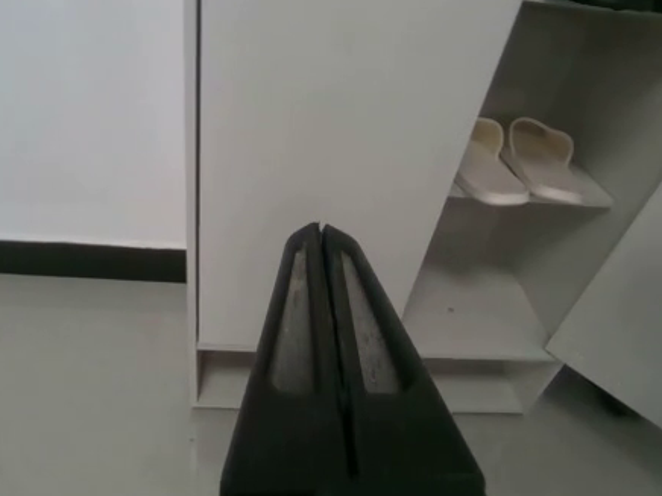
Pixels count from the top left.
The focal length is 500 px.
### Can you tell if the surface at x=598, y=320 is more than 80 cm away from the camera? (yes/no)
no

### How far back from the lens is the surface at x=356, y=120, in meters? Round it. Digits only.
0.27

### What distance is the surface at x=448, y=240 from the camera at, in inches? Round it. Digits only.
21

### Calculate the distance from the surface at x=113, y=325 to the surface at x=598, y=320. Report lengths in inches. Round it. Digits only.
17

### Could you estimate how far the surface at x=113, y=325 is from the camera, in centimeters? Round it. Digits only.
48

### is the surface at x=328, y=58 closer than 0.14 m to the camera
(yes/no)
no

